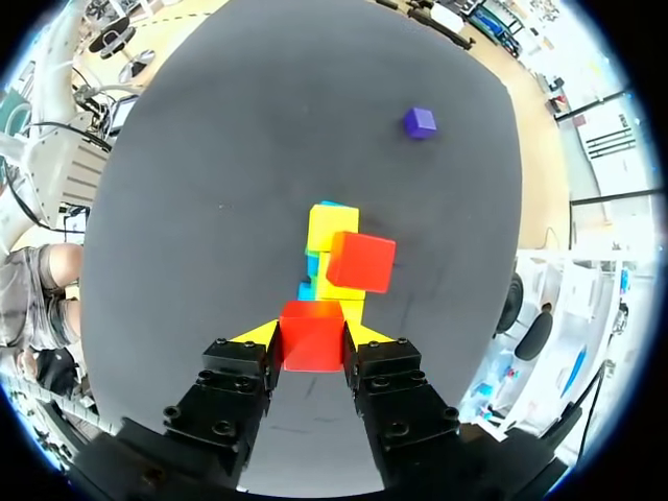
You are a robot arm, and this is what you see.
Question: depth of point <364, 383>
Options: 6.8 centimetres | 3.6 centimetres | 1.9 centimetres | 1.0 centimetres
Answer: 6.8 centimetres

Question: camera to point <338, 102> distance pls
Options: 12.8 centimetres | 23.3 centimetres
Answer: 23.3 centimetres

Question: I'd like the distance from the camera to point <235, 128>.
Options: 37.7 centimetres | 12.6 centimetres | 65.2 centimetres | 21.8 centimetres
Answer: 21.8 centimetres

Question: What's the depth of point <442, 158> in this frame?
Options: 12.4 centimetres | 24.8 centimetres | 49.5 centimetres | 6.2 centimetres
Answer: 24.8 centimetres

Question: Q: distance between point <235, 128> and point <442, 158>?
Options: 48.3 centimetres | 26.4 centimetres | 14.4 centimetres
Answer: 26.4 centimetres

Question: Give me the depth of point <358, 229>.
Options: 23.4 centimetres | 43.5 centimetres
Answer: 23.4 centimetres

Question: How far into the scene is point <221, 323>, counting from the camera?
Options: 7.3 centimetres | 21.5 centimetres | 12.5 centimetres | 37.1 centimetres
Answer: 21.5 centimetres

